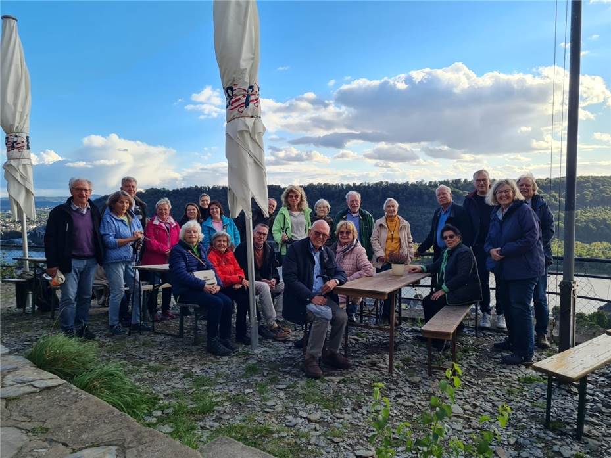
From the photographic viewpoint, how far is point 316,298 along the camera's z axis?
408 centimetres

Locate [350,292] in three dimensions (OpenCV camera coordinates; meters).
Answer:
(0.44, 0.61, 4.02)

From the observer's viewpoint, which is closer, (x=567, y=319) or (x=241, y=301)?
(x=567, y=319)

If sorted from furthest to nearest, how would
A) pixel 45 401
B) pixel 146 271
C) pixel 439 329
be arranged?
pixel 146 271
pixel 439 329
pixel 45 401

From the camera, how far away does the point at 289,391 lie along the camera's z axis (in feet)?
11.5

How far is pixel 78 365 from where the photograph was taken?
3427 mm

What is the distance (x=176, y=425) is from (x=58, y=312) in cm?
436

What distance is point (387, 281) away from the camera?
4.43m

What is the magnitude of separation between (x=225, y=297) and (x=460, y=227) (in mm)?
3045

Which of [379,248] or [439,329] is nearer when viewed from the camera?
[439,329]

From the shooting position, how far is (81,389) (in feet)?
9.55

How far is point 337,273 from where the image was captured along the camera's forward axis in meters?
4.43

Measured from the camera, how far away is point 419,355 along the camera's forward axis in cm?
453

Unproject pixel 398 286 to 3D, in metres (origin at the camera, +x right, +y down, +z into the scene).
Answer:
(0.91, 0.57, 4.09)

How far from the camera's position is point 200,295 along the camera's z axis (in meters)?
4.51

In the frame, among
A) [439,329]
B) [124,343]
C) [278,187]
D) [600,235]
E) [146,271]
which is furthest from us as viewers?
[278,187]

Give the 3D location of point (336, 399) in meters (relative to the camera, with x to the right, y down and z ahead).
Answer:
(0.25, 1.39, 3.38)

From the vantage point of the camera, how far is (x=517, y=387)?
12.2 feet

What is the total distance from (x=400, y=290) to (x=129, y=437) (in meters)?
4.21

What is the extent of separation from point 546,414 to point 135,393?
123 inches

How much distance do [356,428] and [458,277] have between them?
2.17 meters

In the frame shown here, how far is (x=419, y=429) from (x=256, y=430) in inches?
45.1
